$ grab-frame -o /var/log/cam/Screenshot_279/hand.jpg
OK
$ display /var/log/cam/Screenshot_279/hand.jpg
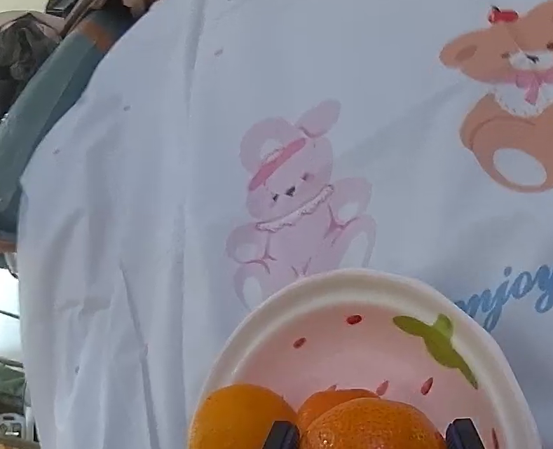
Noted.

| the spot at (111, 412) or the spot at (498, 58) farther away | spot at (111, 412) |
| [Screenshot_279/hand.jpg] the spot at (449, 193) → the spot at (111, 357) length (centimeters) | 30.5 |
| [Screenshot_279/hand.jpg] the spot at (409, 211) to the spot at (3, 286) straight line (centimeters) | 269.9 |
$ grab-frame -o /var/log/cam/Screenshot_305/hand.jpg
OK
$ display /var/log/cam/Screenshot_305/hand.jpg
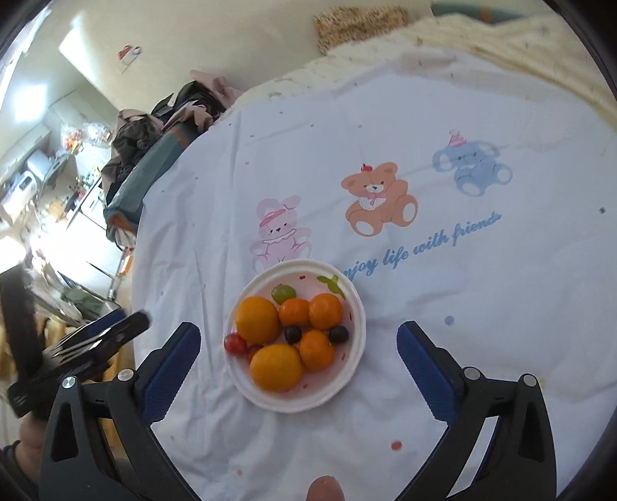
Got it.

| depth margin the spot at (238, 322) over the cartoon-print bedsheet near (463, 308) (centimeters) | 7.0 |
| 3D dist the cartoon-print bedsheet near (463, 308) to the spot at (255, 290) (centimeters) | 27.3 |
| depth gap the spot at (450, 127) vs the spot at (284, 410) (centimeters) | 11.2 |
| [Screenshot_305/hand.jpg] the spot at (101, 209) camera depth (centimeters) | 189.1 |
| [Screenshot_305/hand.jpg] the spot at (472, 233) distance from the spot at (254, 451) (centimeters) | 37.9 |
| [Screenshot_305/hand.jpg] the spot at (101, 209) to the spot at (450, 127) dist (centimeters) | 301.1 |
